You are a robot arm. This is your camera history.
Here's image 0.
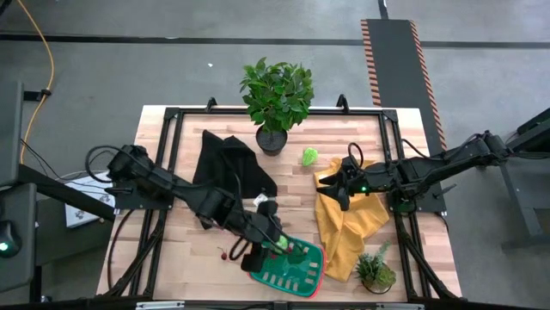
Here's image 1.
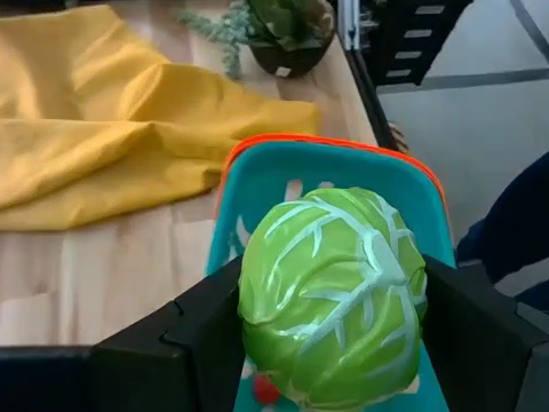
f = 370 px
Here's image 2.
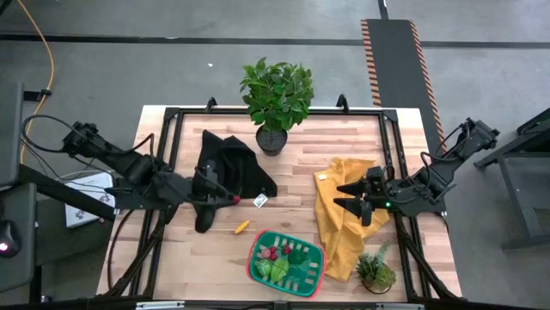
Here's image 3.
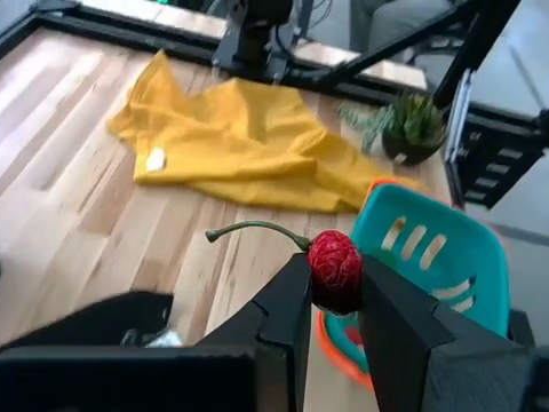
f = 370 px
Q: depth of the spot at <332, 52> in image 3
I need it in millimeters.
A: 791 mm
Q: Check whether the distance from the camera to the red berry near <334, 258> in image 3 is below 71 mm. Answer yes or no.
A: no
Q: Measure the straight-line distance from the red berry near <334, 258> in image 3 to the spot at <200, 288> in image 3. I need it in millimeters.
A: 341 mm
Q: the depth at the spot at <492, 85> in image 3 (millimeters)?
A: 2591 mm
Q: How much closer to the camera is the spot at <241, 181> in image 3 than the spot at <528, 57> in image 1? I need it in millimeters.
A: 1295 mm
